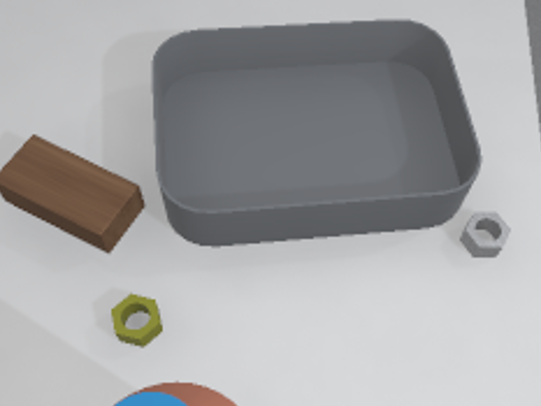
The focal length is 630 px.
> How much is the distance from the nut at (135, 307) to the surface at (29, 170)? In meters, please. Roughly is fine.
0.11 m
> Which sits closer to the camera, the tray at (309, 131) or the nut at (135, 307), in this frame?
The nut
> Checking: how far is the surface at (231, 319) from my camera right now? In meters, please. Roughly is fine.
0.37 m
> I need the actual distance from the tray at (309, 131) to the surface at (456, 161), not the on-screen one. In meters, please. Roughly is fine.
0.10 m
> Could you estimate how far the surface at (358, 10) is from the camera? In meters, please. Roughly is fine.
0.52 m
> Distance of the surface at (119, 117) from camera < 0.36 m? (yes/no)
No
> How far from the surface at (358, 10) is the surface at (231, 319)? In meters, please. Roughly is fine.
0.28 m
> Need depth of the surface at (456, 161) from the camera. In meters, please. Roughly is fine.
0.43 m
